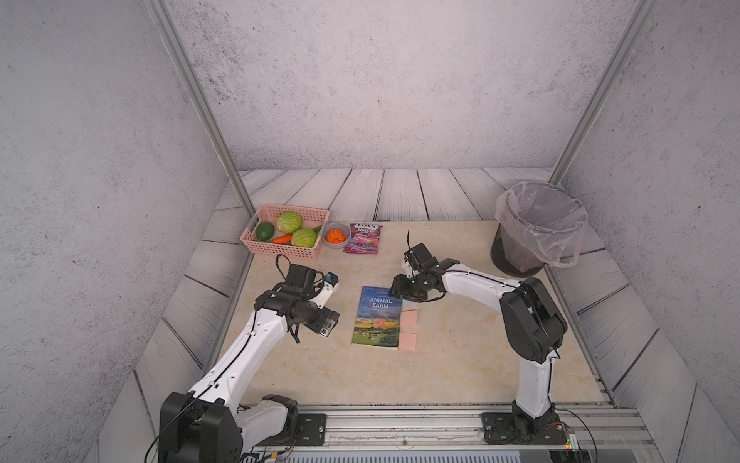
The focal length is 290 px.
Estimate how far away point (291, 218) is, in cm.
115.0
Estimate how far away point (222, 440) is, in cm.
39.3
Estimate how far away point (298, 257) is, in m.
1.098
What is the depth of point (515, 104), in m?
0.905
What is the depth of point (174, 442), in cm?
39.6
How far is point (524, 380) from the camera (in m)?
0.603
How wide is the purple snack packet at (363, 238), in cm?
11.7
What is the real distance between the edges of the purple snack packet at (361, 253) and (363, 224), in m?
0.125
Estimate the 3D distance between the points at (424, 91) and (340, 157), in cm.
35.4
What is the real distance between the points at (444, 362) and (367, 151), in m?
0.732
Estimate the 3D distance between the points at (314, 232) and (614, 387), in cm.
108.1
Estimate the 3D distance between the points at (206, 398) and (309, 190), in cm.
85.5
